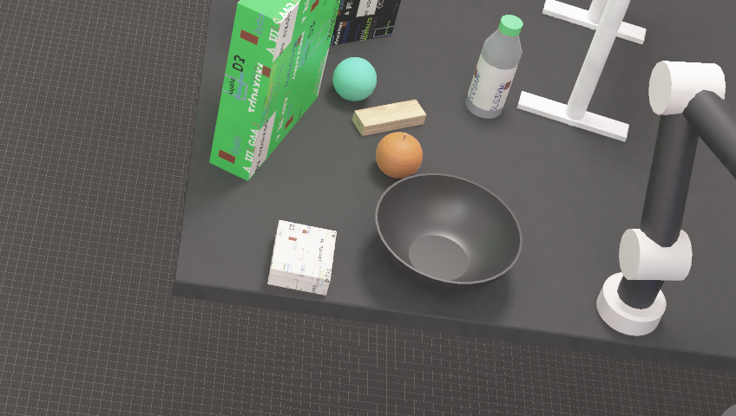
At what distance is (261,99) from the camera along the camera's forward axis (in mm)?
1888

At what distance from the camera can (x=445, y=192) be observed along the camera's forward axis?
78.21 inches

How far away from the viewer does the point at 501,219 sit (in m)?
1.965

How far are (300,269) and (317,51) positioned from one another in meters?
0.320

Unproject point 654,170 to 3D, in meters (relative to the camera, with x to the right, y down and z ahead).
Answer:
(0.340, -0.045, 1.834)

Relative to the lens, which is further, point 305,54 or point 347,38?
point 347,38

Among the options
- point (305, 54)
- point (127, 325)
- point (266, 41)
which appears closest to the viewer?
point (266, 41)

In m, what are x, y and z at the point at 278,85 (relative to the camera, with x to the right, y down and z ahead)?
(-0.111, -0.152, 1.913)

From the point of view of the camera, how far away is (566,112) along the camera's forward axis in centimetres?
218.8

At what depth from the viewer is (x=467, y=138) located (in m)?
2.130

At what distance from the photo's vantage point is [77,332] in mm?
2751

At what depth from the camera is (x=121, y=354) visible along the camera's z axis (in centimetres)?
273.7

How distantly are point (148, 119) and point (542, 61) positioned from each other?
1.134 meters

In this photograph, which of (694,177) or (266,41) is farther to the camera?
(694,177)

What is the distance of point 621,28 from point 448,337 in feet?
2.614

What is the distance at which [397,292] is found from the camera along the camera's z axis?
190.3 centimetres

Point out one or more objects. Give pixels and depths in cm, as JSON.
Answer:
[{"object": "box", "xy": [302, 257], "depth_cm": 187.1}, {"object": "bottle", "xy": [496, 69], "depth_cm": 210.5}]

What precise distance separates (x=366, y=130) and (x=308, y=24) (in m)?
0.220
